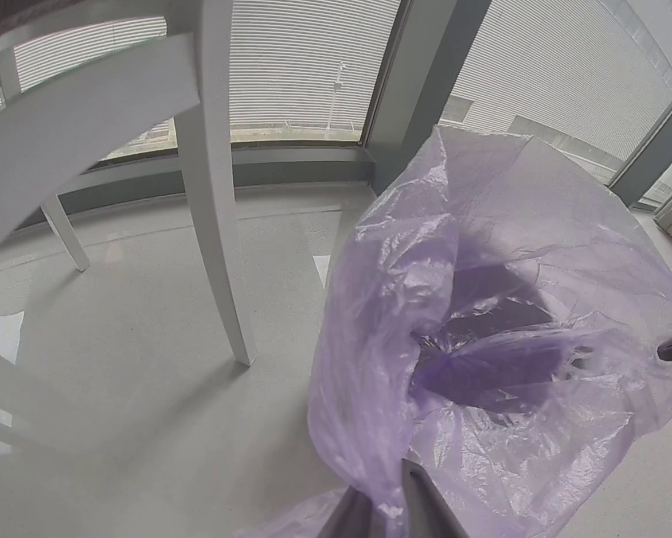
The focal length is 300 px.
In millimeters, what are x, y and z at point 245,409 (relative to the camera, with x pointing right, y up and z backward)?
(-127, -184, -369)

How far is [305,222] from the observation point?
0.620m

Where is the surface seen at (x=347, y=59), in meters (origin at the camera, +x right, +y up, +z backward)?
(0.010, 0.447, -0.575)

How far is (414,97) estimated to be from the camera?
521 mm

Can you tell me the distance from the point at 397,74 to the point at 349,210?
31.0 cm

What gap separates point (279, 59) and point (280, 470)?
27.83 inches

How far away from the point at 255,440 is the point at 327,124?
2.162 feet

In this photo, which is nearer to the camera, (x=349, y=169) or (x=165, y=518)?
(x=165, y=518)

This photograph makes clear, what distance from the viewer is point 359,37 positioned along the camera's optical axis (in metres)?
0.542

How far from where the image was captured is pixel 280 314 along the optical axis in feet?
1.552

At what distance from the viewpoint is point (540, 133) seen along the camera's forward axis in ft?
2.747

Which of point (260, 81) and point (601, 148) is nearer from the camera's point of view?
point (260, 81)

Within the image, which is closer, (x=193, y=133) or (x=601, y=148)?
(x=193, y=133)

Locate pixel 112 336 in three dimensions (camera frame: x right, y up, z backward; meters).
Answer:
(-0.347, -0.091, -0.401)

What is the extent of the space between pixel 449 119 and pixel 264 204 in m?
0.533

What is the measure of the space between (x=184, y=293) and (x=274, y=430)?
0.862ft

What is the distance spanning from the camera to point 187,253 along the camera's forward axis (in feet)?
1.721

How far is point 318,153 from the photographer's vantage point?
68.4 cm

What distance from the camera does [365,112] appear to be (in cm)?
68.2

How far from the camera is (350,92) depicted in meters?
0.636

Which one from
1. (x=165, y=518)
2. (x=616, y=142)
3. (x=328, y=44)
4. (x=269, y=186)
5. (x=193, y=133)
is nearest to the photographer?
(x=193, y=133)

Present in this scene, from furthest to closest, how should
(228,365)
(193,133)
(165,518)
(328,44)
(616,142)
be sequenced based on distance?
(616,142), (328,44), (228,365), (165,518), (193,133)

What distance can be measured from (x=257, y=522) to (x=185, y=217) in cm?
54.0
